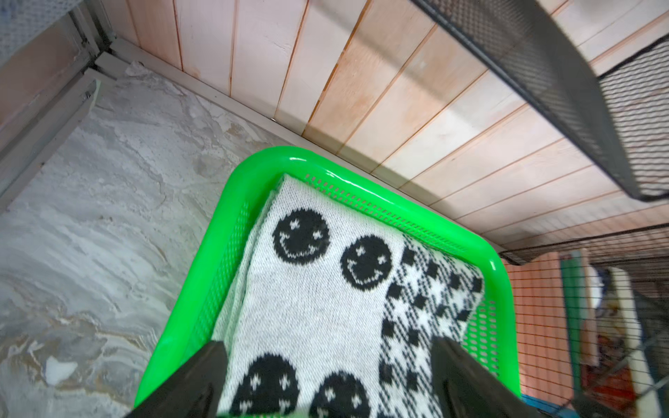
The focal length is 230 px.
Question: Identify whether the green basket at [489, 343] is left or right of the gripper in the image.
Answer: Confirmed: right.

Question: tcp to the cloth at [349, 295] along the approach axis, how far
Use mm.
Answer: Close to 131 millimeters.

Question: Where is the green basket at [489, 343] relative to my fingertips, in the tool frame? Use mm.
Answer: It's 199 millimeters right, 178 millimeters down and 129 millimeters forward in the gripper's frame.

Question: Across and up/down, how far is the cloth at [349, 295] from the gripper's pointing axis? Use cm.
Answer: The alignment correction needed for the cloth at [349, 295] in the gripper frame is 2.3 centimeters right and 10.5 centimeters down.

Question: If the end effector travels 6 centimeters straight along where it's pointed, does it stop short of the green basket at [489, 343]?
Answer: yes

